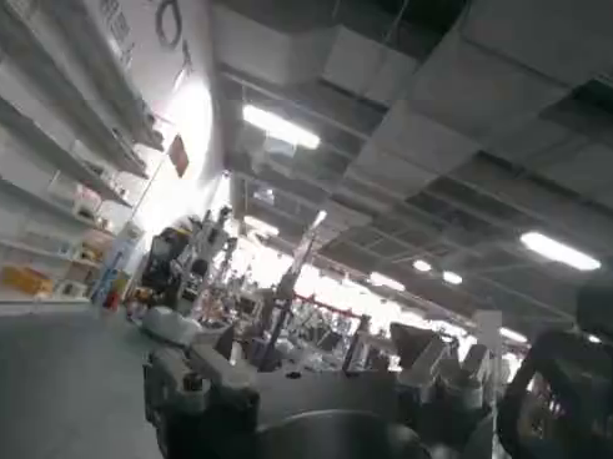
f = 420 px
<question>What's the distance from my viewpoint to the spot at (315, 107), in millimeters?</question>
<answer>From where the picture was taken, the spot at (315, 107) is about 6142 millimeters away.</answer>
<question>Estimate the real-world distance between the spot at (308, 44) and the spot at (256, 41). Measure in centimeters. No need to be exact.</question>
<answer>The distance separating the spot at (308, 44) and the spot at (256, 41) is roughly 72 centimeters.</answer>
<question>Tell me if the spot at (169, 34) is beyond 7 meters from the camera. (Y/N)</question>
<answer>N</answer>
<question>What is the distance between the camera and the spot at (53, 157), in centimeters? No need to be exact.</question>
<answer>The camera sees the spot at (53, 157) at a depth of 285 centimeters.</answer>
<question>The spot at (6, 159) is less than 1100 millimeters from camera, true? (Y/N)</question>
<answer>N</answer>
